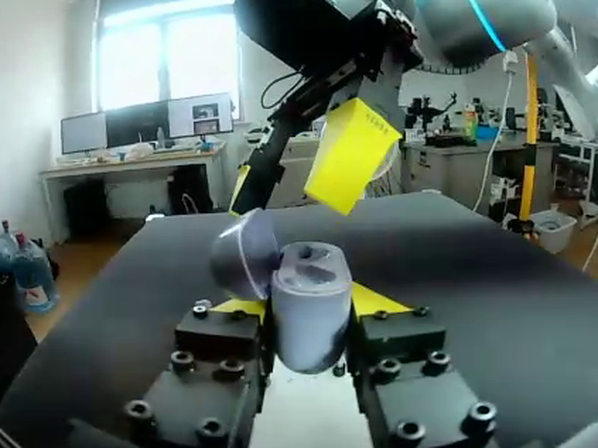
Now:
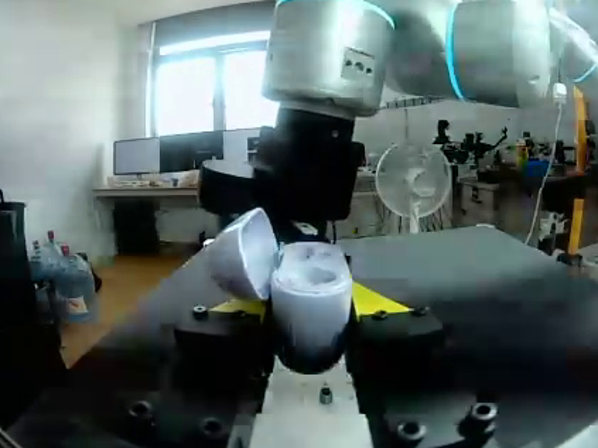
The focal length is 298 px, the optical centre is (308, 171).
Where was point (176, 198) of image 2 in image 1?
[124, 173]
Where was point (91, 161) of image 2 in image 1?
[38, 143]
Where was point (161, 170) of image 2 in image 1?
[109, 145]
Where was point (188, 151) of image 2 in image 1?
[135, 124]
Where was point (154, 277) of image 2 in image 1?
[108, 256]
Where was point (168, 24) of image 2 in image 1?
out of view
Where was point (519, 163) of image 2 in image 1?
[469, 128]
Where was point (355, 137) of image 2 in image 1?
hidden
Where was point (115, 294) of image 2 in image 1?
[72, 279]
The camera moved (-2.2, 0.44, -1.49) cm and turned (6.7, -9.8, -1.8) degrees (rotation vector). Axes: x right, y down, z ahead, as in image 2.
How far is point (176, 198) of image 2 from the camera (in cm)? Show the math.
Same point in image 1: (124, 173)
Lens distortion: too large to triangulate
Depth by eye ~ 275.0 cm
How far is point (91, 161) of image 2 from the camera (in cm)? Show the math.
Same point in image 1: (38, 143)
Lens distortion: too large to triangulate
Depth by eye ~ 222.6 cm
